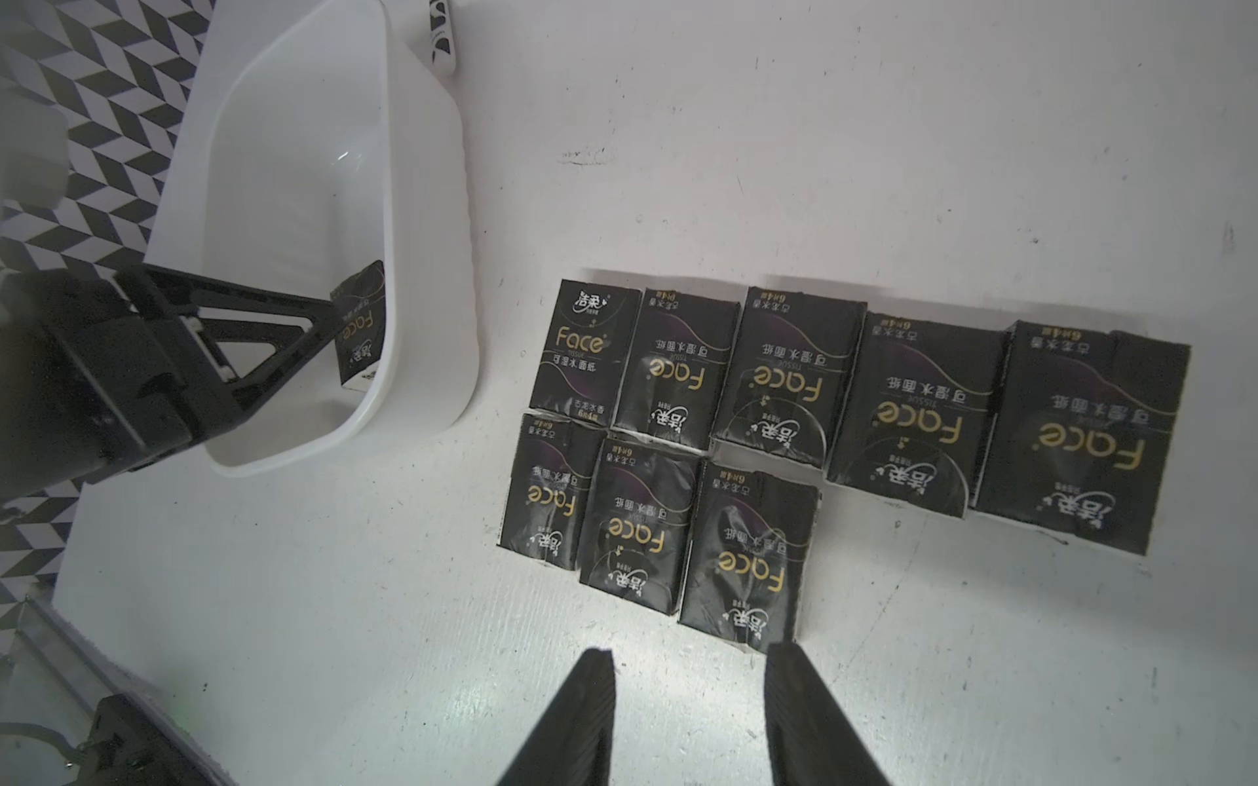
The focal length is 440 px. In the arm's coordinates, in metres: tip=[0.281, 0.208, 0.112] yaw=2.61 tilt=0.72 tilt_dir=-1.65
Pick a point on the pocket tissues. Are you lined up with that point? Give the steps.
Pocket tissues: at (781, 380)
Going straight down, the gripper lands at: (737, 586)
Gap right in the image ≈ 0.019 m
Gap up in the image ≈ 0.073 m
Image right, in the arm's axes = (cos(yaw), sin(yaw)) = (cos(2.61), sin(2.61)) = (-0.862, 0.507)
Image up, in the arm's axes = (-sin(yaw), cos(yaw)) = (-0.507, -0.862)
Move = gap right × image right + gap up × image up = 0.019 × (-0.862, 0.507) + 0.073 × (-0.507, -0.862) = (-0.053, -0.053) m
New position = tip + move = (0.281, 0.208) + (-0.053, -0.053) = (0.228, 0.155) m
Distance to move = √((-0.053)² + (-0.053)²) = 0.075 m
Lined up (within 0.02 m)? 0.075 ≥ 0.02, so no
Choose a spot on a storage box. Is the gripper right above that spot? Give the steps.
Storage box: at (428, 204)
Going straight down, the gripper lands at: (737, 586)
Gap right in the image ≈ -0.154 m
Gap up in the image ≈ 0.169 m
Image right, in the arm's axes = (cos(yaw), sin(yaw)) = (cos(2.61), sin(2.61)) = (-0.862, 0.507)
Image up, in the arm's axes = (-sin(yaw), cos(yaw)) = (-0.507, -0.862)
Move = gap right × image right + gap up × image up = -0.154 × (-0.862, 0.507) + 0.169 × (-0.507, -0.862) = (0.047, -0.224) m
New position = tip + move = (0.281, 0.208) + (0.047, -0.224) = (0.328, -0.016) m
Distance to move = √(0.047² + (-0.224)²) = 0.229 m
Lined up (within 0.02 m)? 0.229 ≥ 0.02, so no
